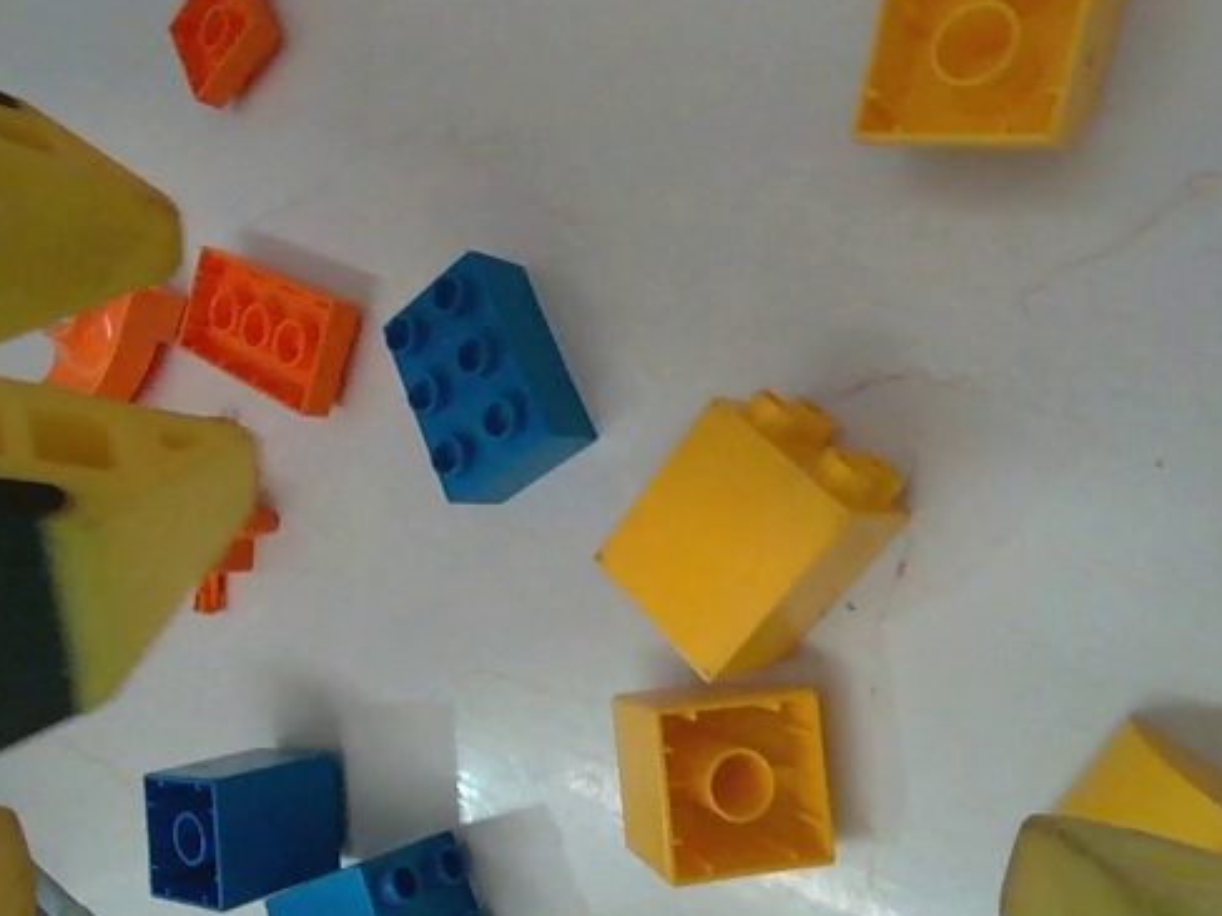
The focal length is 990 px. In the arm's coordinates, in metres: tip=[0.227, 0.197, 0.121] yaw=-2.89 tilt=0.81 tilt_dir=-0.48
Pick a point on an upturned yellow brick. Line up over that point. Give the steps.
Upturned yellow brick: at (723, 784)
Where the gripper would land: (884, 710)
Error right in the image ~ -0.024 m
Error up in the image ~ -0.013 m
Image right, in the arm's axes = (cos(yaw), sin(yaw)) = (cos(-2.89), sin(-2.89)) = (-0.969, -0.249)
Image up, in the arm's axes = (-sin(yaw), cos(yaw)) = (0.249, -0.969)
Move = error right * image right + error up * image up = -0.024 * (-0.969, -0.249) + (-0.013) * (0.249, -0.969) = (0.020, 0.019) m
Goal = tip + move = (0.227, 0.197) + (0.020, 0.019) = (0.247, 0.216) m
Length of the move = sqrt(0.020**2 + 0.019**2) = 0.028 m
Lined up already (within 0.02 m)? 0.028 >= 0.02, so no
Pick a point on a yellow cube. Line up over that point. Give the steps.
Yellow cube: at (751, 535)
Where the gripper would land: (884, 710)
Error right in the image ~ -0.011 m
Error up in the image ~ 0.032 m
Image right, in the arm's axes = (cos(yaw), sin(yaw)) = (cos(-2.89), sin(-2.89)) = (-0.969, -0.249)
Image up, in the arm's axes = (-sin(yaw), cos(yaw)) = (0.249, -0.969)
Move = error right * image right + error up * image up = -0.011 * (-0.969, -0.249) + 0.032 * (0.249, -0.969) = (0.019, -0.028) m
Goal = tip + move = (0.227, 0.197) + (0.019, -0.028) = (0.246, 0.169) m
Length of the move = sqrt(0.019**2 + (-0.028)**2) = 0.034 m
Lined up already (within 0.02 m)? 0.034 >= 0.02, so no
